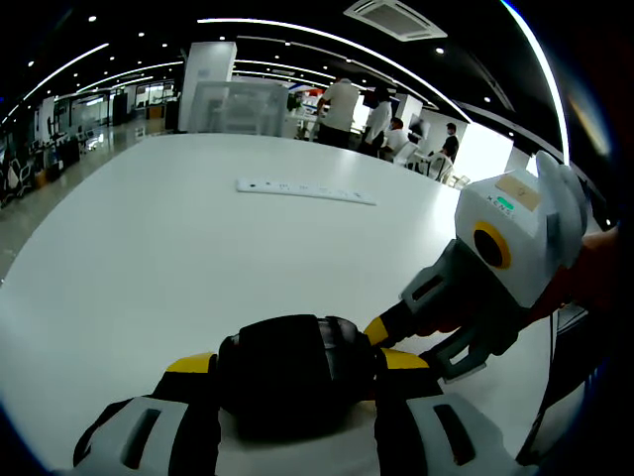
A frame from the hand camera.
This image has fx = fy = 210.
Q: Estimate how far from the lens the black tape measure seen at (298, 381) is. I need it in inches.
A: 2.6 in from the camera.
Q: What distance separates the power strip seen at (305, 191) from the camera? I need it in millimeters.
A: Roughly 402 mm from the viewpoint.
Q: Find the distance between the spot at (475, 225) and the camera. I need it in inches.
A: 3.5 in.
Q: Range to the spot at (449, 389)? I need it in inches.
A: Around 5.6 in.
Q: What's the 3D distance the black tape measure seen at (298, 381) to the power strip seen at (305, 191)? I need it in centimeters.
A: That's roughly 37.3 cm.
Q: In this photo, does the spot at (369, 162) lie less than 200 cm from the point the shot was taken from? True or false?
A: true
